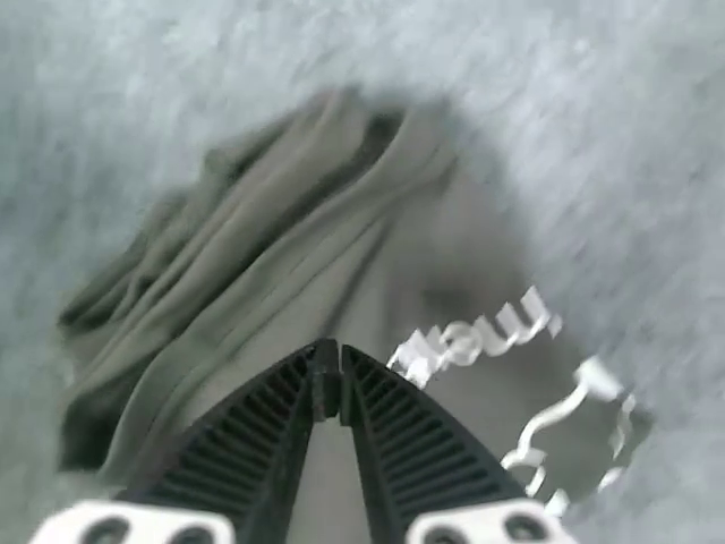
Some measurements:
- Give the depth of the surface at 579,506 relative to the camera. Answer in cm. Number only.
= 21.1
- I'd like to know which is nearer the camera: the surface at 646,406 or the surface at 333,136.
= surface at 333,136
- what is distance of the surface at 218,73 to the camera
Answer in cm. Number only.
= 15.2
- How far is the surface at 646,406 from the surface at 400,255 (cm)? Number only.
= 11.5
